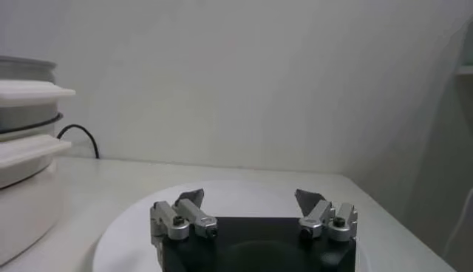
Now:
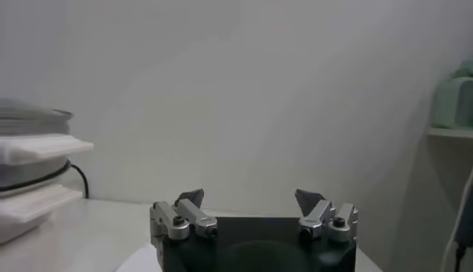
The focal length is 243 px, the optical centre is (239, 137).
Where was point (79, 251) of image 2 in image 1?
[86, 204]
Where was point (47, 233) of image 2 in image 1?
[45, 184]
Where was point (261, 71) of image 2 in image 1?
[264, 13]
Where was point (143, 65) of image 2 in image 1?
[135, 16]
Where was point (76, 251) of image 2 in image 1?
[83, 204]
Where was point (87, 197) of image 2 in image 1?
[97, 158]
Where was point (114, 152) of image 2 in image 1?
[118, 112]
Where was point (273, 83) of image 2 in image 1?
[277, 27]
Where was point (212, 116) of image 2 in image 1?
[213, 68]
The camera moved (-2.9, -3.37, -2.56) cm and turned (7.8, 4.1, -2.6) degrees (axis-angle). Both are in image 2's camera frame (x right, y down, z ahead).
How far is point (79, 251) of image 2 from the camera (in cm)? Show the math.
Match in image 1: (86, 204)
Lens distortion: small
Corrected for the turn = (86, 204) rotated by (-7.8, -4.1, 2.6) degrees = (48, 238)
Shift in x = 48 - 79 = -31 px
Pixels from centre = 48 - 239 = -191 px
Depth = (focal length · move right - pixels from centre · move ahead) / shift = (243 · (-2.9) - (-191) · (-2.56)) / (-31) = (-704.7 - 488.96) / (-31) = -1193.66 / (-31) = 38.5 cm
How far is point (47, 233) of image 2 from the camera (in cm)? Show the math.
Match in image 1: (45, 184)
Lens distortion: small
Corrected for the turn = (45, 184) rotated by (-7.8, -4.1, 2.6) degrees = (4, 213)
Shift in x = 4 - 47 = -43 px
Pixels from centre = 4 - 239 = -235 px
Depth = (focal length · move right - pixels from centre · move ahead) / shift = (243 · (-2.9) - (-235) · (-2.56)) / (-43) = (-704.7 - 601.6) / (-43) = -1306.3 / (-43) = 30.4 cm
